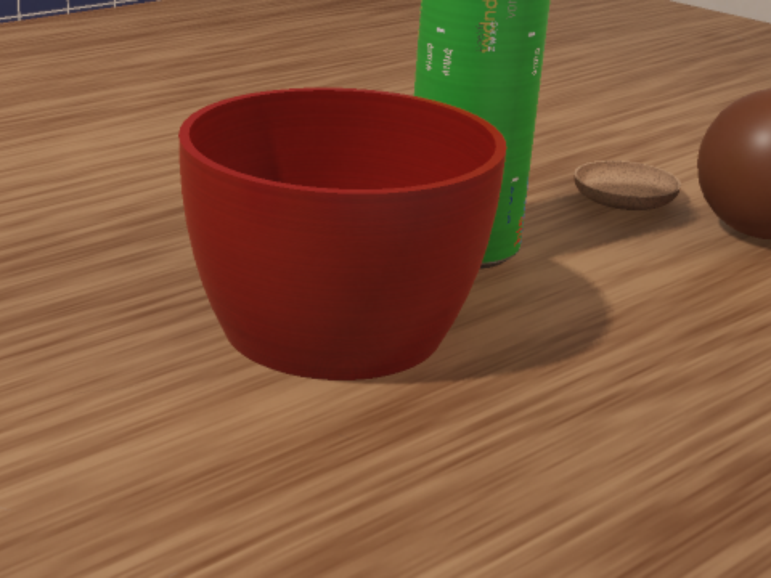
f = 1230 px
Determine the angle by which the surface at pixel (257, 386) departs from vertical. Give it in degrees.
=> 90
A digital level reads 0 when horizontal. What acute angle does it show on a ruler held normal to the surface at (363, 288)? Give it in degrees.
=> 10
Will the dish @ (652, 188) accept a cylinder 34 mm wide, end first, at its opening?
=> Yes.
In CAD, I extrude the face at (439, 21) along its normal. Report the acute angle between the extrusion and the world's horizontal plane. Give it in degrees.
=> 0
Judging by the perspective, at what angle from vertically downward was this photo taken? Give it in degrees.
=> 65
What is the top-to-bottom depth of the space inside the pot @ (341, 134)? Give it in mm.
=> 78
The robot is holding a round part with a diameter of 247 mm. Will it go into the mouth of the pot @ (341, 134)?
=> No.
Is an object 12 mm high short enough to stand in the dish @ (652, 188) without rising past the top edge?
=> No.
